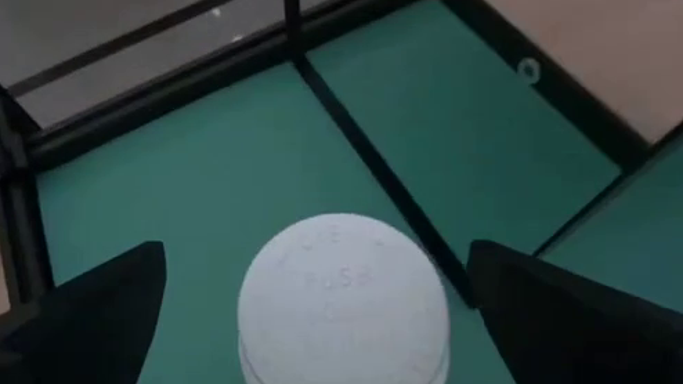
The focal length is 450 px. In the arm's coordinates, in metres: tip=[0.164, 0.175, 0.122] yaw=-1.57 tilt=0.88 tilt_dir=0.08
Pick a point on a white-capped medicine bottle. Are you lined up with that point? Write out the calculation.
White-capped medicine bottle: at (344, 315)
Where the gripper would land if lowered vertically: (319, 263)
Gap right in the picture ~ 0.005 m
Gap up in the picture ~ -0.013 m
Picture right, in the arm's axes = (cos(yaw), sin(yaw)) = (cos(-1.57), sin(-1.57)) = (0.001, -1.000)
Picture up, in the arm's axes = (-sin(yaw), cos(yaw)) = (1.000, 0.001)
Move = gap right * picture right + gap up * picture up = 0.005 * (0.001, -1.000) + (-0.013) * (1.000, 0.001) = (-0.013, -0.005) m
Goal = tip + move = (0.164, 0.175) + (-0.013, -0.005) = (0.151, 0.170) m
Length of the move = sqrt((-0.013)**2 + (-0.005)**2) = 0.014 m
Lined up (within 0.02 m)? 0.014 < 0.02, so yes
